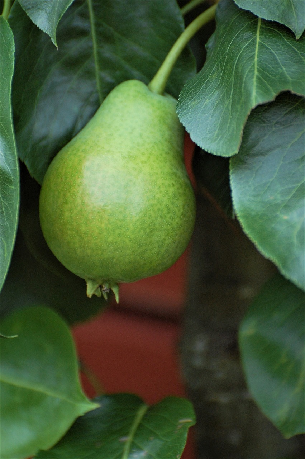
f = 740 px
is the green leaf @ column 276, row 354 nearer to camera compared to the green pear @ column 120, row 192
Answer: no
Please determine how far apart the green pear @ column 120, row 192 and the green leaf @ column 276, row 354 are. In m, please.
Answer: 0.127 metres
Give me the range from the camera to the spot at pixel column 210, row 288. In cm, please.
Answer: 45.0 centimetres
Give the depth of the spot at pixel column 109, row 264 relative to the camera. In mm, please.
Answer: 289 millimetres
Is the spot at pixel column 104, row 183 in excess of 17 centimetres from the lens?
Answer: yes
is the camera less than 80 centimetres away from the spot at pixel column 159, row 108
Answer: yes
